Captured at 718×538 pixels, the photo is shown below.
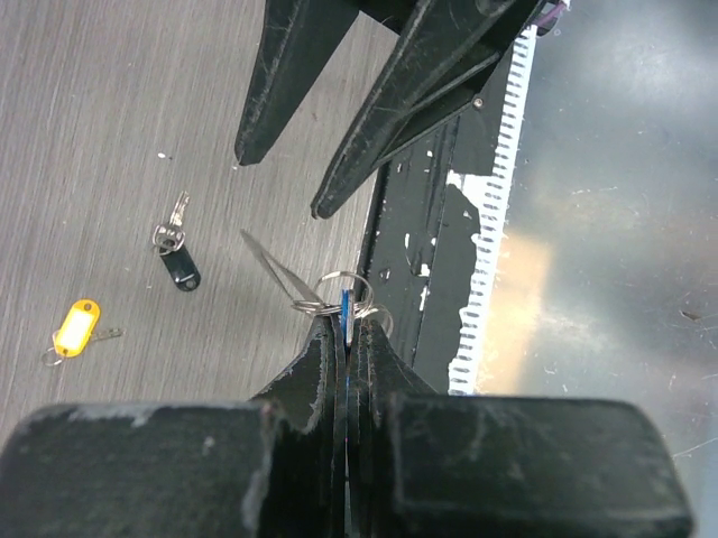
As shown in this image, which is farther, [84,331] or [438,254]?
[438,254]

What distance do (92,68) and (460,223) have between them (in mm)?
353

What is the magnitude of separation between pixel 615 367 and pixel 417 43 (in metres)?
0.465

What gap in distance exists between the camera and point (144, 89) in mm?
376

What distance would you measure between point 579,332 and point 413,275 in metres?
0.192

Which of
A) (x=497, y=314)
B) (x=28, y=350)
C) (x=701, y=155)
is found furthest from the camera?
(x=701, y=155)

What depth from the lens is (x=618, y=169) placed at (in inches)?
18.59

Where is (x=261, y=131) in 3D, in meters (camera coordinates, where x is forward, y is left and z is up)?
(0.140, 0.031, 0.045)

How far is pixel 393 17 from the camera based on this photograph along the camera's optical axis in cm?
16.1

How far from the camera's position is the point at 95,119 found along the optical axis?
368mm

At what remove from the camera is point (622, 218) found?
0.472 metres

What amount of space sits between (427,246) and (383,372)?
1.125ft

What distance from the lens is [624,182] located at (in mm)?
474

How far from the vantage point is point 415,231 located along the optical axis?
0.424m

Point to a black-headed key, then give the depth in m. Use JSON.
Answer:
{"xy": [177, 261], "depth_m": 0.377}

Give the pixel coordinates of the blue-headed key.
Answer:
(346, 315)

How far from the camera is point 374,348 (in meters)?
0.108

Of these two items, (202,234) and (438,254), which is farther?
(438,254)

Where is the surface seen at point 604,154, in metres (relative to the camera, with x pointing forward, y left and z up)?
(0.469, -0.262, 0.126)
